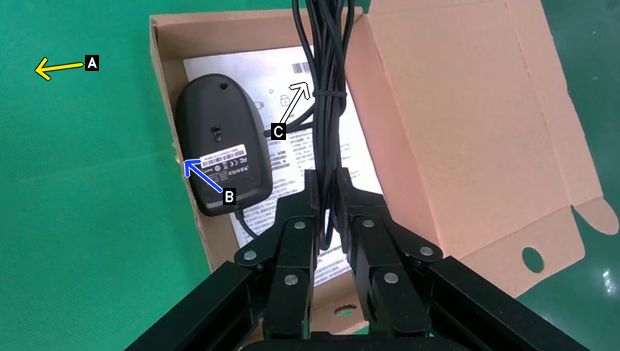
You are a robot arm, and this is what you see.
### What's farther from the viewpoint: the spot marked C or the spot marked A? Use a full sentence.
Seen from the camera, of the spot marked C and the spot marked A the further one is the spot marked C.

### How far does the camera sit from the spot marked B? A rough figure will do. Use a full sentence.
The distance from the camera to the spot marked B is 0.23 meters.

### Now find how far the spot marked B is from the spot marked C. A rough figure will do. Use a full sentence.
The estimated distance from the spot marked B to the spot marked C is 0.13 meters.

